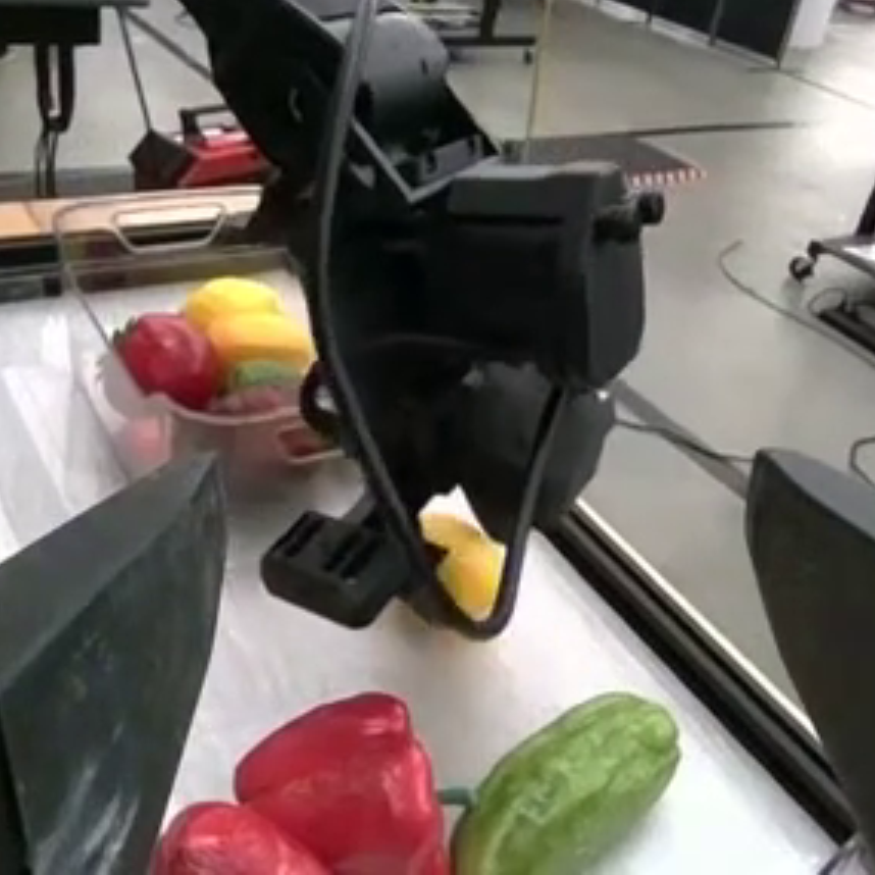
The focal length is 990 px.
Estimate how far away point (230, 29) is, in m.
0.379
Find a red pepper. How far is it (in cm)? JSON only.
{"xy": [338, 781], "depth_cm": 36.4}
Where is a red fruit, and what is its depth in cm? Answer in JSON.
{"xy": [169, 356], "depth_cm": 59.1}
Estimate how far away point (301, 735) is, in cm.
38.5
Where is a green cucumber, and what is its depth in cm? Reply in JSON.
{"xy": [576, 784], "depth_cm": 39.2}
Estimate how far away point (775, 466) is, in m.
0.101
